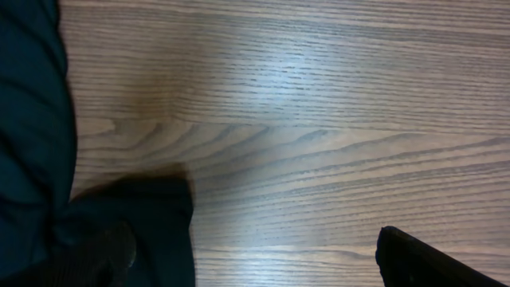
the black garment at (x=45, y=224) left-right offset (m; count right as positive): -0.173
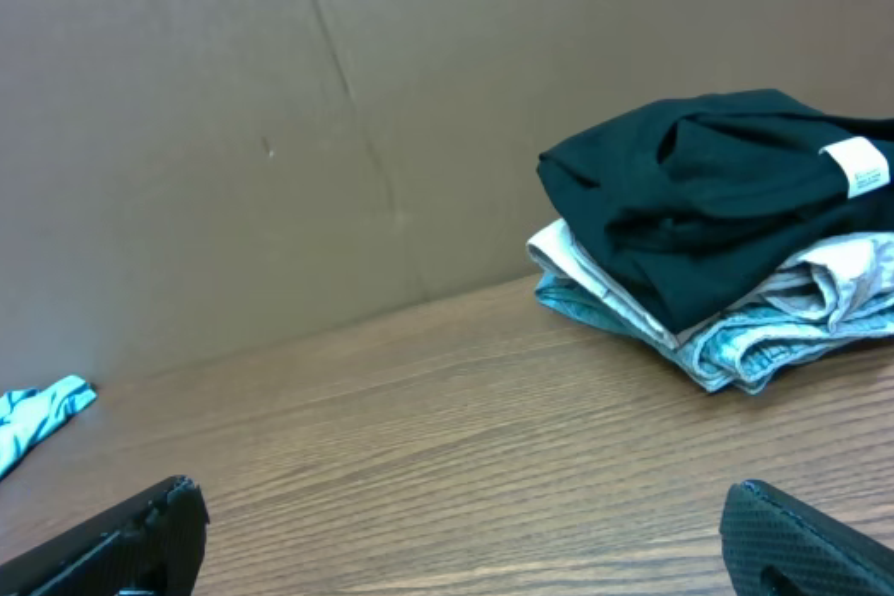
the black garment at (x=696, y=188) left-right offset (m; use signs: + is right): +0.140
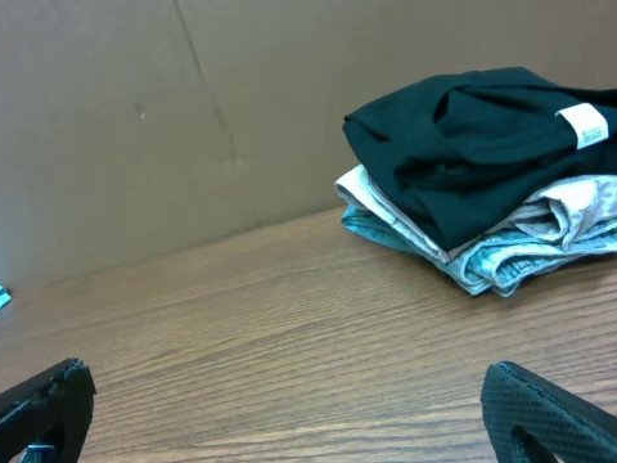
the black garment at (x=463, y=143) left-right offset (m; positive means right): +0.140
